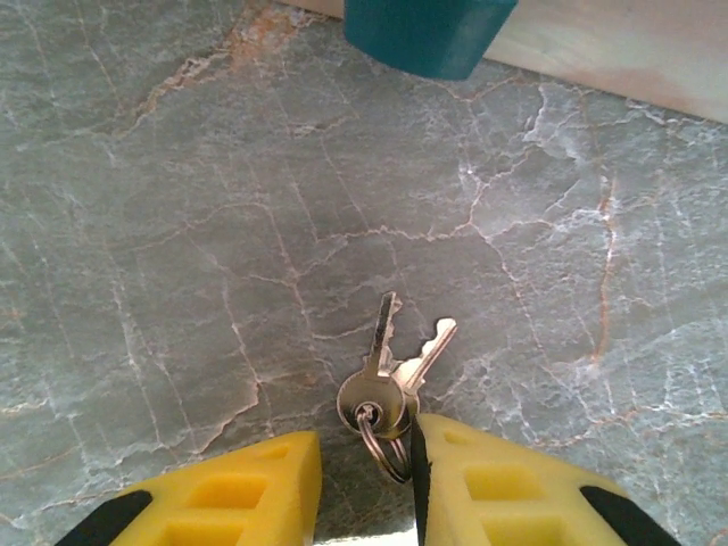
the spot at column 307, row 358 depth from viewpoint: 95 mm
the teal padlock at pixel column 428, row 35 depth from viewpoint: 68 mm
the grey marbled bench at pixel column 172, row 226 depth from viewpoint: 91 mm
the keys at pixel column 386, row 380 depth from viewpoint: 96 mm
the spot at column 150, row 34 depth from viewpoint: 90 mm
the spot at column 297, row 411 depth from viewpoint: 95 mm
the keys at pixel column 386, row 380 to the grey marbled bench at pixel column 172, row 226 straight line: 55 mm
